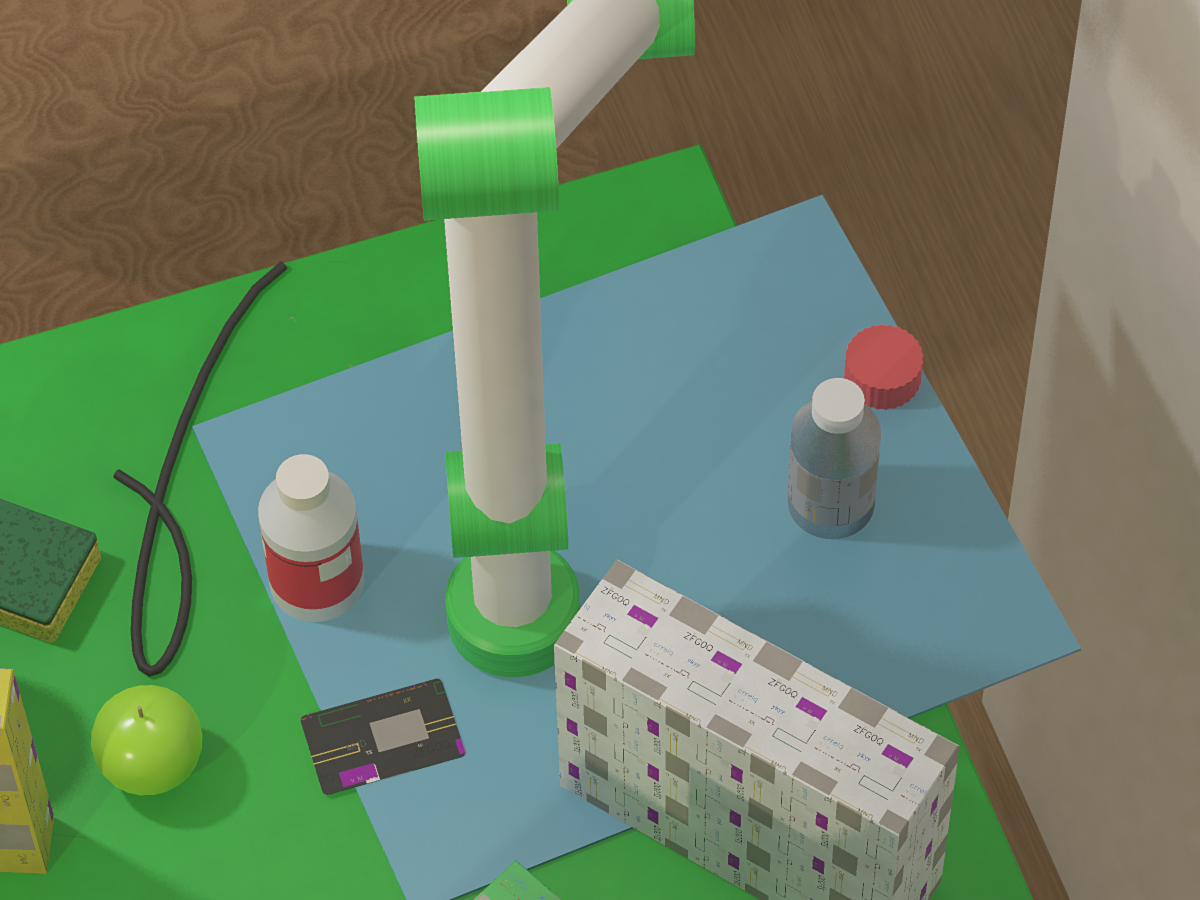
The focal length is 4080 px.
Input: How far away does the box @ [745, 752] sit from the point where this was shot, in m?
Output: 2.18 meters.
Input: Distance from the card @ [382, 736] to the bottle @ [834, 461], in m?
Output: 0.31 meters.
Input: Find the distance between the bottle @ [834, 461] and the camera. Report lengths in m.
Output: 2.37 meters.
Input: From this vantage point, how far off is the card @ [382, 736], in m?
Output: 2.38 meters.
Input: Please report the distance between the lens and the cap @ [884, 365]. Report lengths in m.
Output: 2.48 meters.
